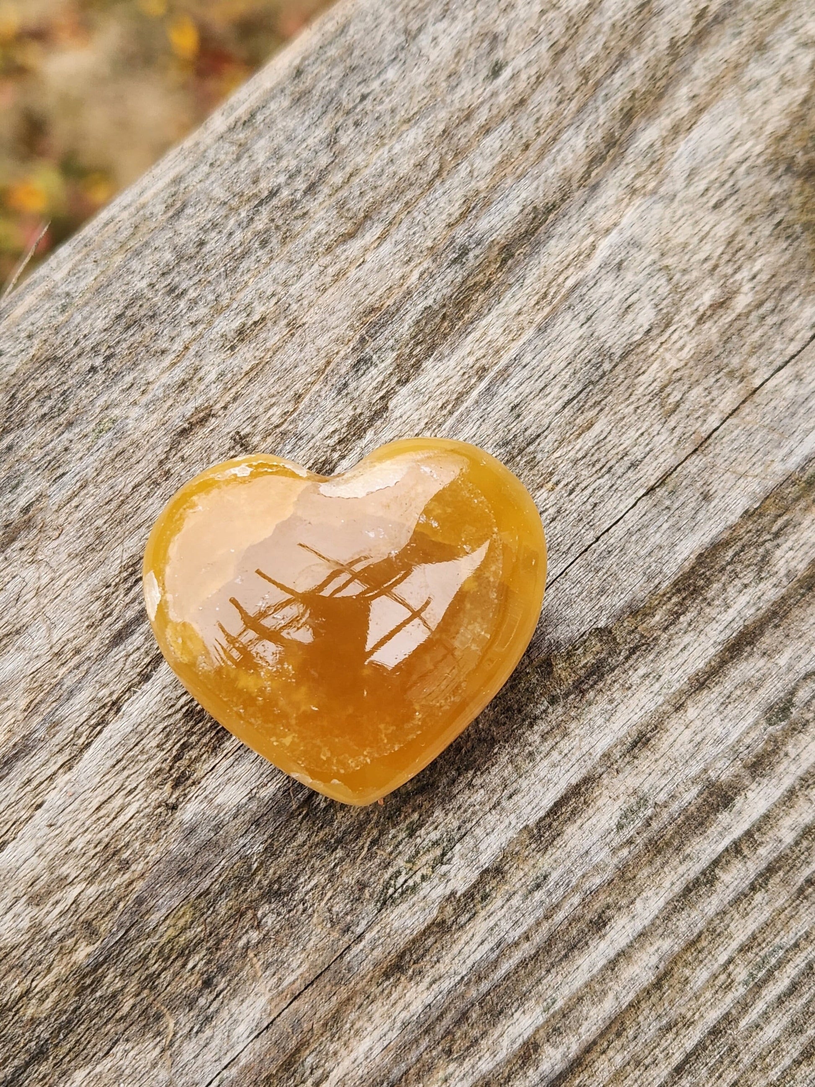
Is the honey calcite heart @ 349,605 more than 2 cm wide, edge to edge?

Yes

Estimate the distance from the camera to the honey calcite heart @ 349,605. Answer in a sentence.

The camera is 11.3 cm from the honey calcite heart @ 349,605.

